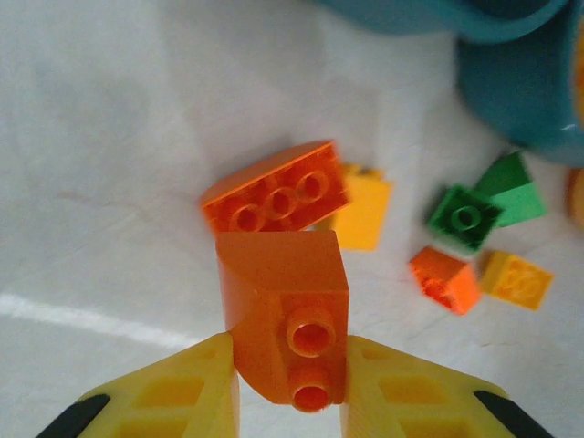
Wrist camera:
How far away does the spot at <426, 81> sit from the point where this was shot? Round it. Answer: 0.19 meters
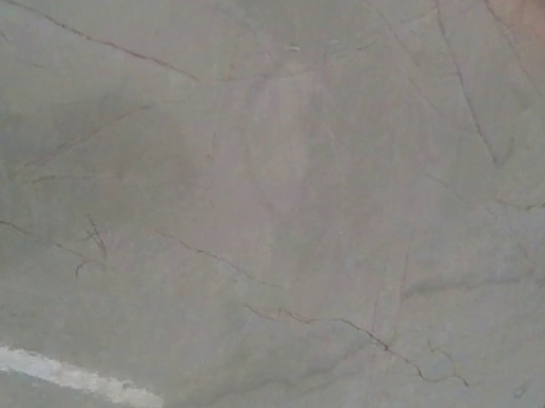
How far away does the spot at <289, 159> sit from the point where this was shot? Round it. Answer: 0.14 meters
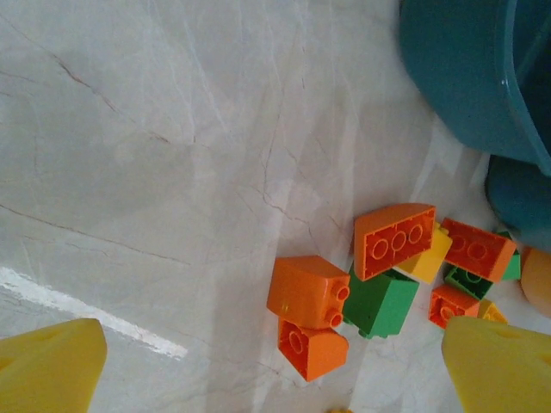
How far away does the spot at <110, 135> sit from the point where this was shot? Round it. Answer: 0.13 meters
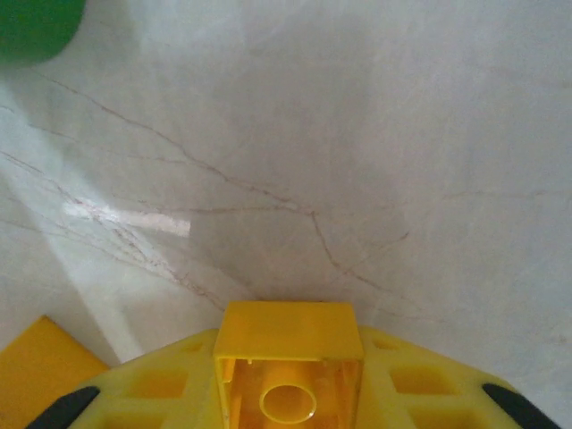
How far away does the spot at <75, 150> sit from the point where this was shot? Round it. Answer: 0.08 meters
